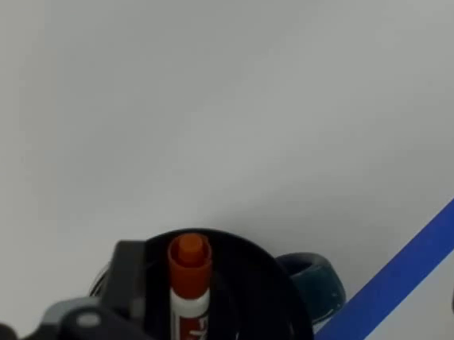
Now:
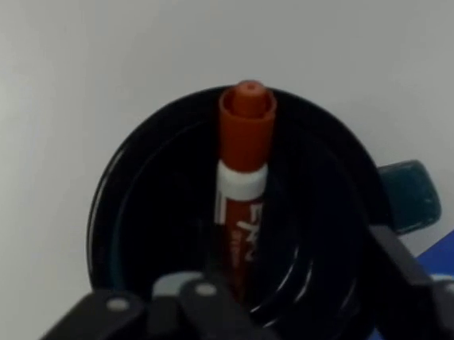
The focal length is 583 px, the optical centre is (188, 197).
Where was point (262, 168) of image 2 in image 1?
[206, 292]
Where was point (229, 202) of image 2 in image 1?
[182, 319]
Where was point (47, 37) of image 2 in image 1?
[6, 169]
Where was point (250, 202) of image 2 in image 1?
[198, 317]
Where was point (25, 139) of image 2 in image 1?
out of view
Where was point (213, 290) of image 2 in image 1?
on the gripper
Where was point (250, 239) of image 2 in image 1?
out of view
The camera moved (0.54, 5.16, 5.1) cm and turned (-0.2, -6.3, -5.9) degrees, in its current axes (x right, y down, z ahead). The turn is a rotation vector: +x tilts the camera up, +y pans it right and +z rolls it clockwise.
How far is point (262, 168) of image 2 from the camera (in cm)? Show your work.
In image 1: (206, 292)
Lens distortion: small
Without the rotation = (206, 292) rotated by (0.2, 6.3, 5.9) degrees = (261, 295)
Parallax in y = 295 - 168 = 127 px
Pixels from centre = 295 - 197 = 98 px
Depth = (focal length * move down - pixels from centre * move ahead) / parallax = (583 * 5.16 - 98 * 5.1) / 127 = (3008.28 - 499.8) / 127 = 2508.48 / 127 = 19.8 cm
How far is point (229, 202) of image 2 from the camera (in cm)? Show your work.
In image 1: (182, 319)
Lens distortion: small
Without the rotation = (182, 319) rotated by (0.2, 6.3, 5.9) degrees = (234, 319)
Parallax in y = 319 - 202 = 117 px
Pixels from centre = 319 - 197 = 122 px
Depth = (focal length * move down - pixels from centre * move ahead) / parallax = (583 * 5.16 - 122 * 5.1) / 117 = (3008.28 - 622.2) / 117 = 2386.08 / 117 = 20.4 cm
